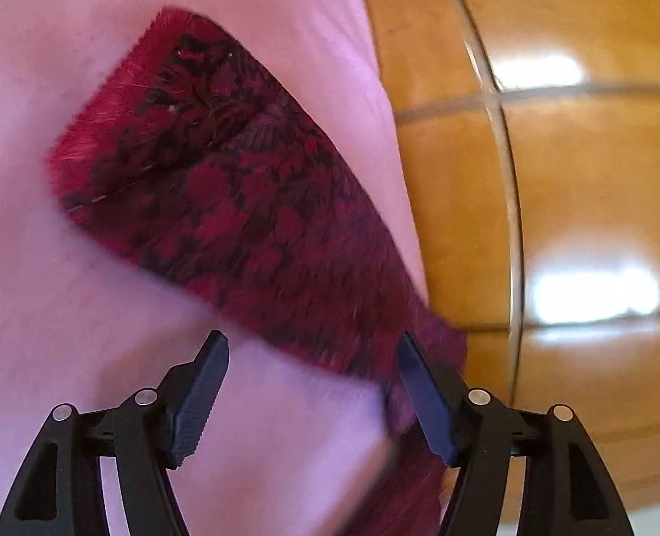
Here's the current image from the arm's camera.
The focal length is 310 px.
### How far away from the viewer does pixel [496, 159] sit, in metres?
0.402 metres

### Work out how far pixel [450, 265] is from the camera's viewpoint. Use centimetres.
51.3 centimetres

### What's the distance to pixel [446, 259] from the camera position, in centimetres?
51.1 centimetres

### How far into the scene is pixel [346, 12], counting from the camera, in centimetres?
28.8 centimetres

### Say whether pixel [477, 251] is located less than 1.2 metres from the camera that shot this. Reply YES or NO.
YES

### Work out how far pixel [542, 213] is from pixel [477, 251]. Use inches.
5.3 inches

